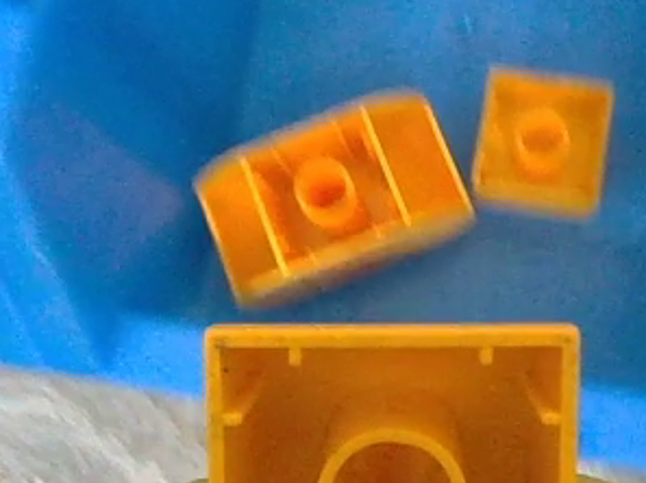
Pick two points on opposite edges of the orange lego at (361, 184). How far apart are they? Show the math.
Actual size ≈ 6.1 cm
Opposite edges: (214, 239), (449, 153)
Size in the image = √((449 − 214)² + (239 − 153)²) = 250 px
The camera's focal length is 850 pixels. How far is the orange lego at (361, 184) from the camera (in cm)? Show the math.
Distance = focal length × actual size / size in the image = 850 × 6.1 / 250 = 20.7 cm
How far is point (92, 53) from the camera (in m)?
0.16
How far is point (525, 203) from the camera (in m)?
0.22
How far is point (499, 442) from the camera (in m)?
0.08
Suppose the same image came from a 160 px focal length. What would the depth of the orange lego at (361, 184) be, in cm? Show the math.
Distance = focal length × actual size / size in the image = 160 × 6.1 / 250 = 3.9 cm
